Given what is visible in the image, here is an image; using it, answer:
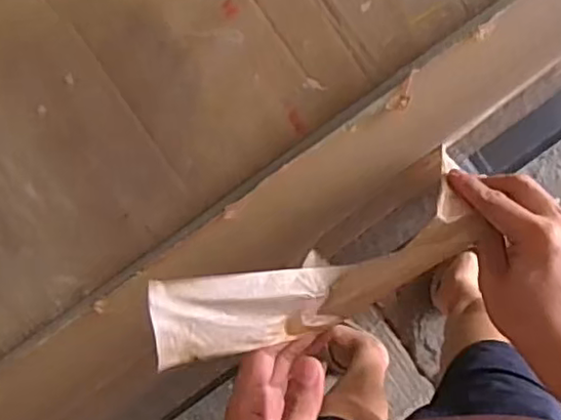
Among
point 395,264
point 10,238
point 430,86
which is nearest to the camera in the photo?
point 395,264

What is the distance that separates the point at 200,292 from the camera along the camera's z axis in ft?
1.280

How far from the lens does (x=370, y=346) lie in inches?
47.74

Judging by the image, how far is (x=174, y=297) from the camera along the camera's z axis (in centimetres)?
38.1

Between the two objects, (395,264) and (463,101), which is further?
(463,101)

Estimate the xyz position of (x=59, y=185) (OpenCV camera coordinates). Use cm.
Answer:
(-18.4, -2.0, 55.7)

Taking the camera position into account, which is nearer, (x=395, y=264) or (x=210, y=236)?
(x=395, y=264)

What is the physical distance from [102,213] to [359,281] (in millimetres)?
244

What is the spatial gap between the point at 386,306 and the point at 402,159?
86.0 cm

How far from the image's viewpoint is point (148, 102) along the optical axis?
0.555 metres

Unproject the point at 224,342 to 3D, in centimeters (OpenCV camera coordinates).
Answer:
(-3.4, 8.0, 39.9)

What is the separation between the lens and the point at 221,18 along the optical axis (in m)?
0.554

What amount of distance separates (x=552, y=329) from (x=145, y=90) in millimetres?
365

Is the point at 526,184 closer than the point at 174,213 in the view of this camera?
Yes

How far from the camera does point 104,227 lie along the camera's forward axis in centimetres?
56.1

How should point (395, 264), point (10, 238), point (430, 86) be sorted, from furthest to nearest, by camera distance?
point (10, 238) → point (430, 86) → point (395, 264)

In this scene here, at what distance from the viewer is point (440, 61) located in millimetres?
504

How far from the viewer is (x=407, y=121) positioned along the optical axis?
0.507 m

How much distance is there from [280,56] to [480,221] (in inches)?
8.91

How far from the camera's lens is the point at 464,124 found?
516mm

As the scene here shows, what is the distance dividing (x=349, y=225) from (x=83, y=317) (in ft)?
0.715

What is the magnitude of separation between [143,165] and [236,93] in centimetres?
9.8

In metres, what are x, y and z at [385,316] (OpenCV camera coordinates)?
(0.213, 0.216, 1.333)
